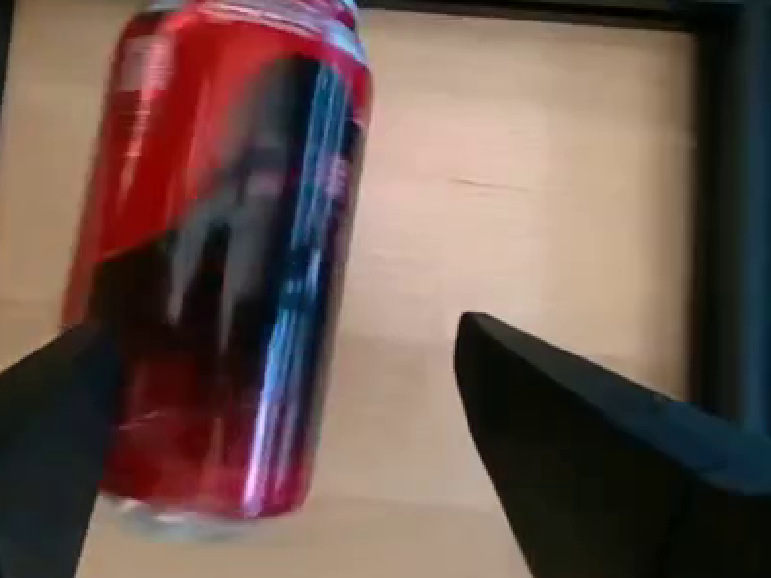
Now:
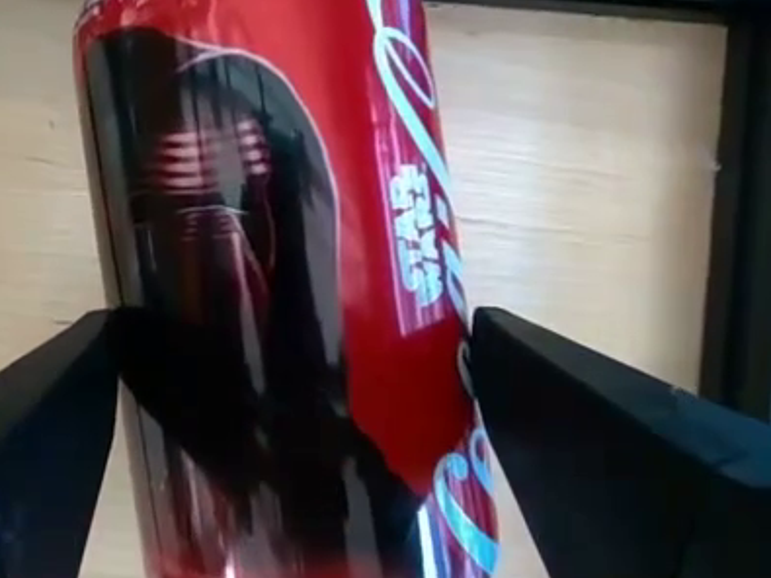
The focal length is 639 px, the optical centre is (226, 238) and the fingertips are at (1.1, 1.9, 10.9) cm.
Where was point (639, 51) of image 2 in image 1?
[619, 50]
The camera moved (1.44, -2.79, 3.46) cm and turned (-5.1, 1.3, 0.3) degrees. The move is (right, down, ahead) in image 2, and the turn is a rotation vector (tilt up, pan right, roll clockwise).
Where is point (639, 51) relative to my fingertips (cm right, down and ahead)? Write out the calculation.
Same point in image 1: (619, 50)
Lens distortion: small
Without the rotation = (619, 50) rotated by (5.1, -1.3, -0.3) degrees = (610, -13)
Parallax in y = -13 − 51 = -64 px
Pixels from centre = -13 − 238 = -251 px
Depth = (focal length × move down − pixels from centre × move ahead) / parallax = (639 × (-2.79) − (-251) × 3.46) / (-64) = (-1782.81 − (-868.46)) / (-64) = -914.35 / (-64) = 14.3 cm
Right of the camera = (x − centre x) × depth / focal length = (639 − 226) × 14.3 / 639 = 9.2 cm
Down from the camera = (y − centre y) × depth / focal length = (51 − 238) × 14.3 / 639 = -4.2 cm
Offset = (right, down, depth) − fingertips = (9.2, -4.2, 14.3) − (1.1, 1.9, 10.9) = (8.1, -6.1, 3.4) cm
Between the fingers? no
